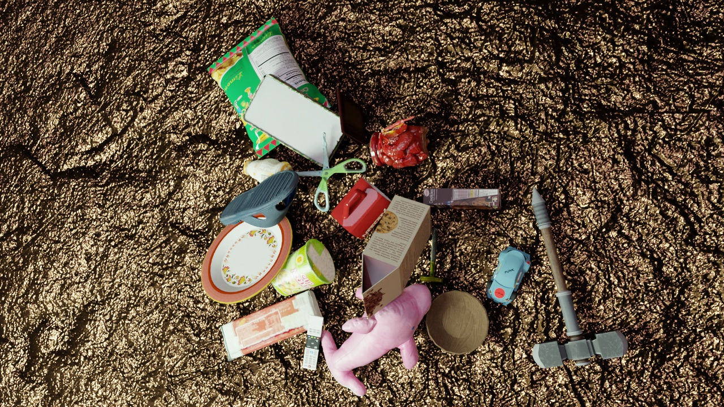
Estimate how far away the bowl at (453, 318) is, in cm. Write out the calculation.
Opposite edges: (457, 290), (457, 354)
Physical span ~ 12.1 cm
Span in pixels = 354 - 290 = 64 px
Focal length ~ 520 px
Distance = focal length * physical span / span in pixels = 520 * 12.1 / 64 = 98.3 cm
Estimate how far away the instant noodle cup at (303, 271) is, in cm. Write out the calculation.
Opposite edges: (271, 282), (333, 263)
Physical span ~ 13.3 cm
Span in pixels = sqrt((333 - 271)**2 + (282 - 263)**2) = 65 px
Distance = focal length * physical span / span in pixels = 520 * 13.3 / 65 = 106.4 cm
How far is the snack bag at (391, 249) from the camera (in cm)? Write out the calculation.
Opposite edges: (420, 202), (366, 314)
Physical span ~ 22.2 cm
Span in pixels = sqrt((420 - 366)**2 + (314 - 202)**2) = 124 px
Distance = focal length * physical span / span in pixels = 520 * 22.2 / 124 = 93.1 cm
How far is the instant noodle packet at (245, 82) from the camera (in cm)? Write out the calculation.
Opposite edges: (222, 55), (279, 144)
Physical span ~ 23.4 cm
Span in pixels = sqrt((279 - 222)**2 + (144 - 55)**2) = 106 px
Distance = focal length * physical span / span in pixels = 520 * 23.4 / 106 = 114.8 cm
